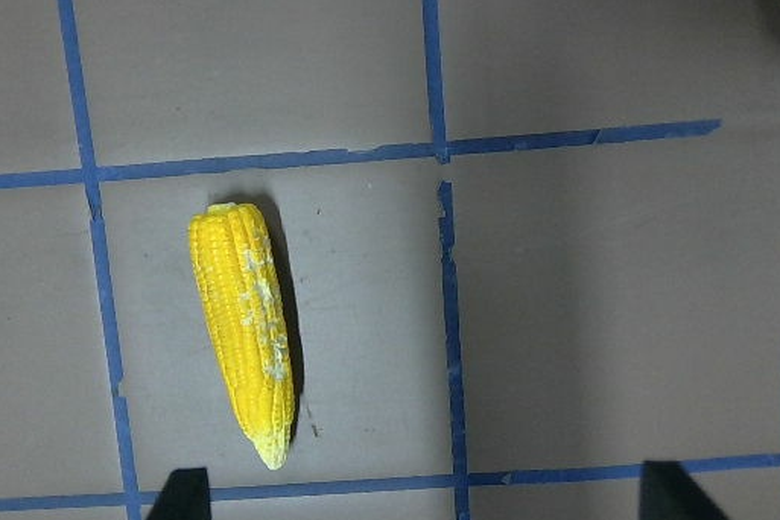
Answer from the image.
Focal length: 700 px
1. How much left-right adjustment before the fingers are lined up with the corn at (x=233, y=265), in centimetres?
9.4 centimetres left or so.
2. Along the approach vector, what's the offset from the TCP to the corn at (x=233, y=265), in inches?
Still 11.0 inches.
